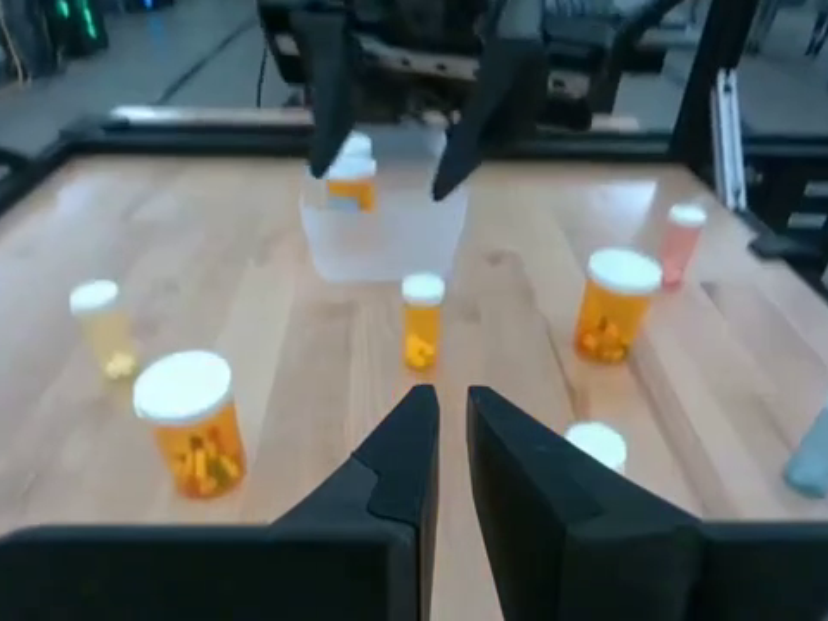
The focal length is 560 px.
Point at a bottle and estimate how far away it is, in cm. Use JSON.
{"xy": [94, 299], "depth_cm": 32.2}
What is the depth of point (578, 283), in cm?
45.1
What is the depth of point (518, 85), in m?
0.258
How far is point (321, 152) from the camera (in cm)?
26.7
